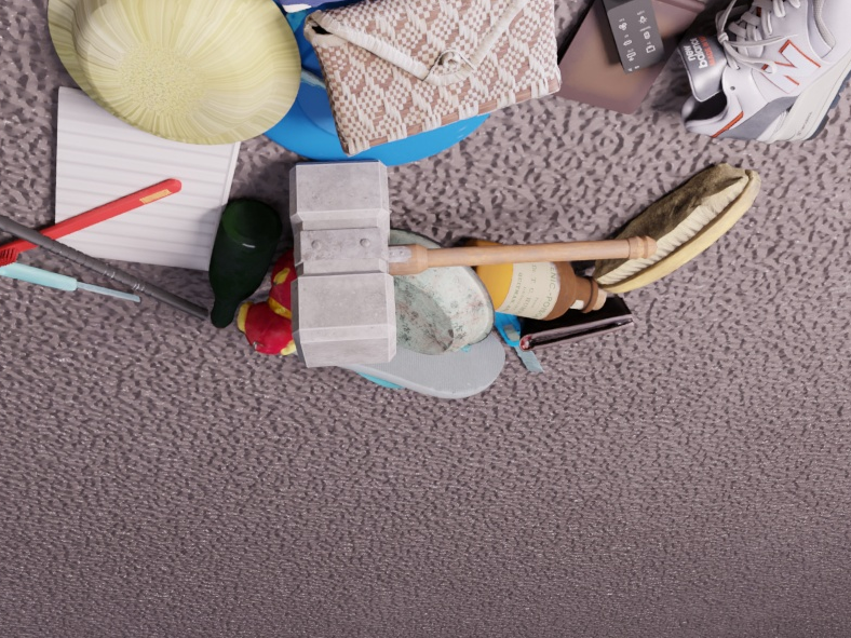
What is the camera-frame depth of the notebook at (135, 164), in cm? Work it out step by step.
Edge pixels: (56, 141), (230, 194)
Actual size across the line of sight ≈ 16.0 cm
Size in pixels = sqrt((230 - 56)^2 + (194 - 141)^2) = 182 px
Focal length ≈ 990 px
Distance = focal length * actual size / size in pixels = 990 * 16.0 / 182 = 87.0 cm
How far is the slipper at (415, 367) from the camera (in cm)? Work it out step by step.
Edge pixels: (347, 368), (504, 344)
Actual size across the line of sight ≈ 16.8 cm
Size in pixels = sqrt((504 - 347)^2 + (368 - 344)^2) = 159 px
Distance = focal length * actual size / size in pixels = 990 * 16.8 / 159 = 104.6 cm
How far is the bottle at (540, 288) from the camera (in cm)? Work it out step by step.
Edge pixels: (489, 295), (606, 292)
Actual size across the line of sight ≈ 11.9 cm
Size in pixels = sqrt((606 - 489)^2 + (295 - 292)^2) = 117 px
Distance = focal length * actual size / size in pixels = 990 * 11.9 / 117 = 100.7 cm
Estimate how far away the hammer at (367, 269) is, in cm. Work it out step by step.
Edge pixels: (294, 249), (656, 249)
Actual size across the line of sight ≈ 31.4 cm
Size in pixels = 656 - 294 = 362 px
Distance = focal length * actual size / size in pixels = 990 * 31.4 / 362 = 85.9 cm
